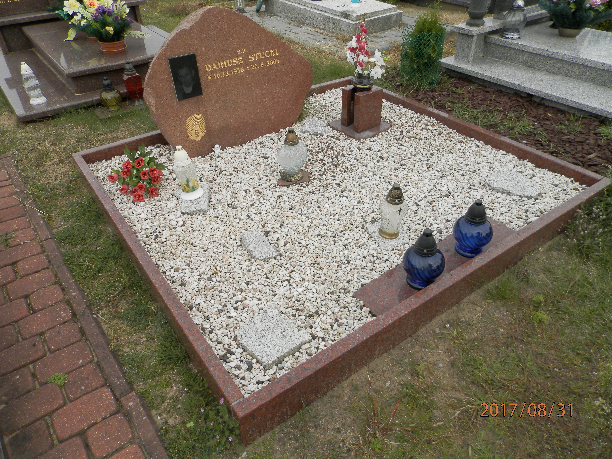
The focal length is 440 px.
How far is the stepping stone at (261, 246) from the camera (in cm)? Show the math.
Edge pixels: (245, 232), (268, 259)
Actual span ~ 14.7 cm
Span in pixels = sqrt((268 - 245)**2 + (259 - 232)**2) = 35 px
Distance = focal length * actual span / span in pixels = 440 * 14.7 / 35 = 184.8 cm
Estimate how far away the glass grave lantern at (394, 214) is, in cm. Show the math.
Edge pixels: (399, 184), (382, 237)
Actual span ~ 22.5 cm
Span in pixels = sqrt((399 - 382)**2 + (237 - 184)**2) = 56 px
Distance = focal length * actual span / span in pixels = 440 * 22.5 / 56 = 176.8 cm
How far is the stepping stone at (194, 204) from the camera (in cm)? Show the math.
Edge pixels: (174, 192), (209, 192)
Actual span ~ 17.1 cm
Span in pixels = 209 - 174 = 35 px
Distance = focal length * actual span / span in pixels = 440 * 17.1 / 35 = 215.0 cm
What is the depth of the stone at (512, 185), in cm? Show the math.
Edge pixels: (486, 178), (540, 189)
Actual span ~ 27.2 cm
Span in pixels = sqrt((540 - 486)**2 + (189 - 178)**2) = 55 px
Distance = focal length * actual span / span in pixels = 440 * 27.2 / 55 = 217.6 cm
